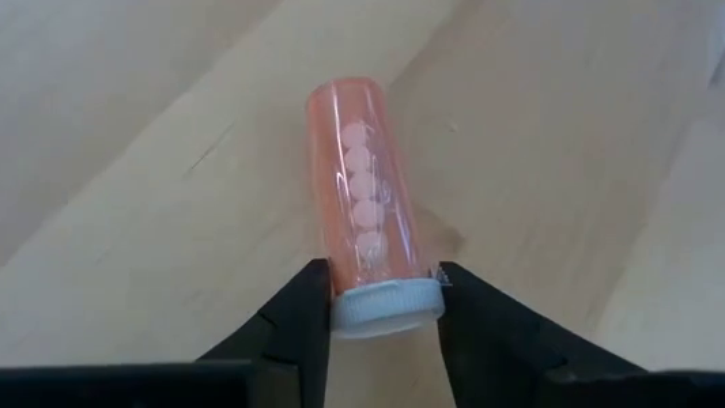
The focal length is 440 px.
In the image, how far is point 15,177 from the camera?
0.11m

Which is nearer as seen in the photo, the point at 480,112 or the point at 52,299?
the point at 52,299

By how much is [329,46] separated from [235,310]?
0.09 metres

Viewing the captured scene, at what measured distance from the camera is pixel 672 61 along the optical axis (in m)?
0.17

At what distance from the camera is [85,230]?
4.46 inches

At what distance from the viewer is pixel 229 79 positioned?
136 millimetres

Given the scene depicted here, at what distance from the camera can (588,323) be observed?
13.1cm

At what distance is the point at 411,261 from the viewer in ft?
0.36

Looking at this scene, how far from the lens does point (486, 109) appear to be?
0.15m

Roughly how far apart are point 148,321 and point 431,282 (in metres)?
0.07

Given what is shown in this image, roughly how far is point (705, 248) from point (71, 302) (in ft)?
0.63

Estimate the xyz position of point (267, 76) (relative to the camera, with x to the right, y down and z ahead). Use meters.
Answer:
(-0.030, -0.040, 0.139)

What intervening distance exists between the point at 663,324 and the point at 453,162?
8.1 centimetres

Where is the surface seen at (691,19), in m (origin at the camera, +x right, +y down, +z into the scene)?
(0.135, -0.076, 0.185)

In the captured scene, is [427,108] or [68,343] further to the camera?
[427,108]

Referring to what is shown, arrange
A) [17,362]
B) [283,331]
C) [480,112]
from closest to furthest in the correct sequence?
[283,331]
[17,362]
[480,112]

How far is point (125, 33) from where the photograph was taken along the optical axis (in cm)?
13.5
